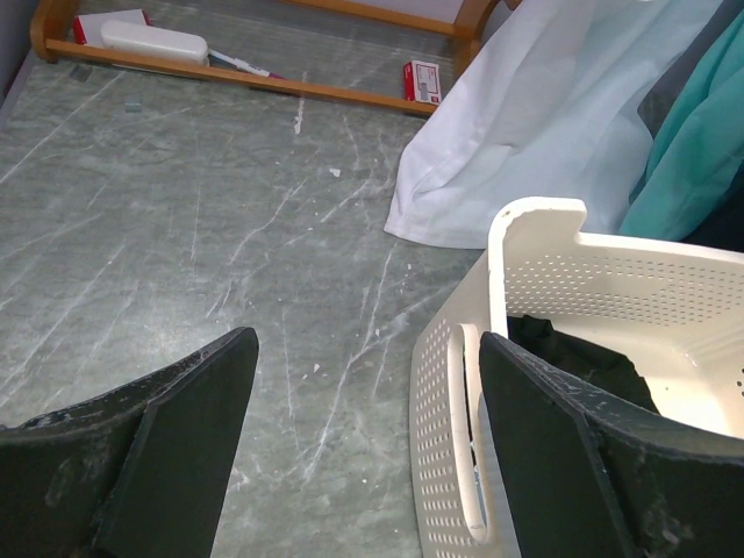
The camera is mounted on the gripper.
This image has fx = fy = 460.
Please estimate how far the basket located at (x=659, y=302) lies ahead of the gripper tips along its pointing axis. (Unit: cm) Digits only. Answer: 17.3
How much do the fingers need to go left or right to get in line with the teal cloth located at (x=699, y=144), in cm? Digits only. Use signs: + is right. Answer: 29.4
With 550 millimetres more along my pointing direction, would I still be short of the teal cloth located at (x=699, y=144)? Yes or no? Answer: No
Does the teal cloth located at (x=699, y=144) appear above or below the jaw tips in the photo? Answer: Above
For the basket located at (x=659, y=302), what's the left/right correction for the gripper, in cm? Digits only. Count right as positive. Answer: 26.0
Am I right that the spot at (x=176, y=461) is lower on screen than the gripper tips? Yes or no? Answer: Yes
